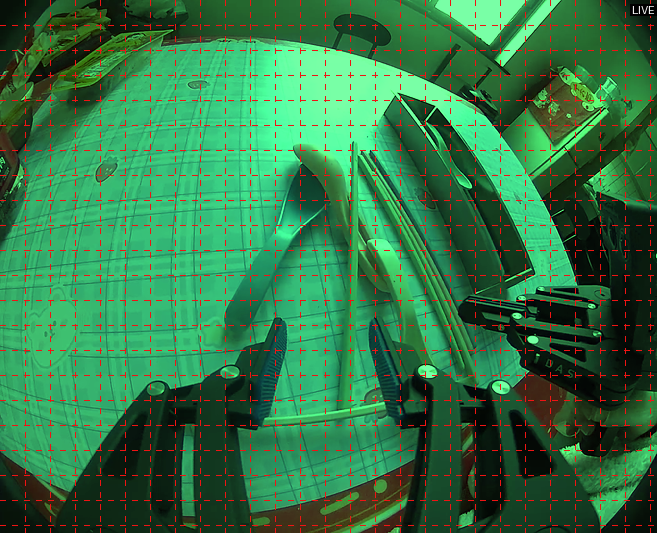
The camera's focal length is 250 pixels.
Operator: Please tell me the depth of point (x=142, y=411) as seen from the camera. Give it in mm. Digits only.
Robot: 51
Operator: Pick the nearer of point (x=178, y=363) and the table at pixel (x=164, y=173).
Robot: point (x=178, y=363)
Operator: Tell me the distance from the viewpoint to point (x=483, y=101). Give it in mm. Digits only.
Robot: 944
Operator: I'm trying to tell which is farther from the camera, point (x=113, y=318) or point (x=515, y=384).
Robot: point (x=515, y=384)
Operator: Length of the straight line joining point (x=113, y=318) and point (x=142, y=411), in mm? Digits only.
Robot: 104
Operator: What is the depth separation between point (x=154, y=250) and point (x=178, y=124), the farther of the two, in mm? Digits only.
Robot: 47
